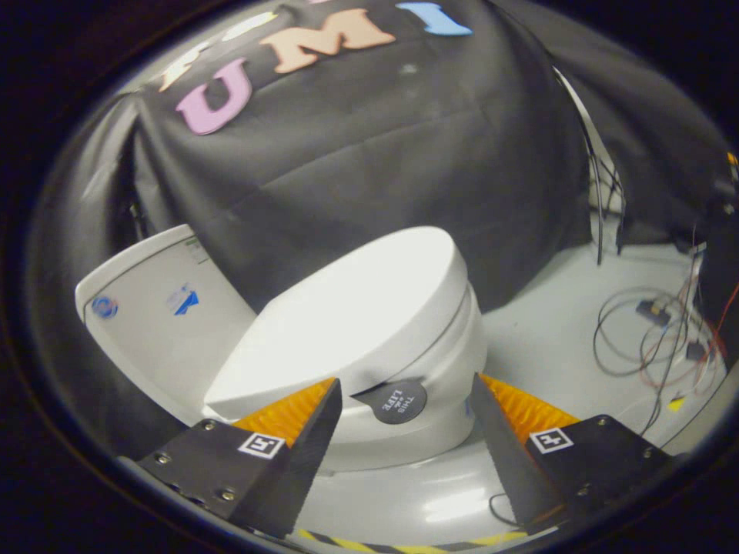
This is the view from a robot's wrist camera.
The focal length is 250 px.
(1) What's the depth to the pale floor at pixel (563, 330)? Measure in cm. Tell me briefly.
Solution: Maybe 57.1 centimetres.
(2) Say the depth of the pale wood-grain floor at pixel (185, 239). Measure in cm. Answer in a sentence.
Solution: I can't tell, because I don't see any pale wood-grain floor.
